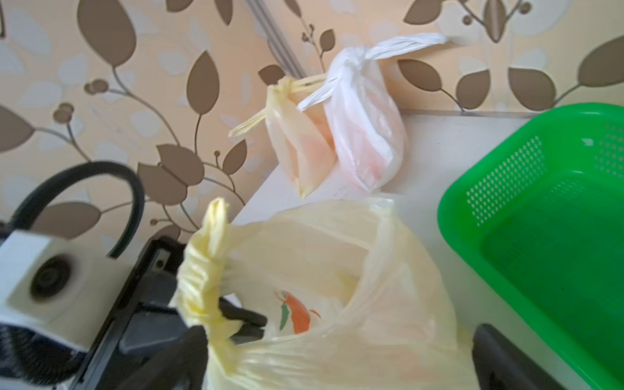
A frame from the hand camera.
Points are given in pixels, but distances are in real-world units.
The distance from the point at (x=104, y=341) to the point at (x=486, y=99) is 26 in.
The distance of the point at (x=85, y=152) from the point at (x=345, y=187) is about 23 in.
The distance from the camera to the point at (x=85, y=152) is 26 in.
The point at (x=151, y=244) is at a depth of 9 in.
The estimated distance from the point at (x=151, y=244) to the point at (x=563, y=307) is 17 in.
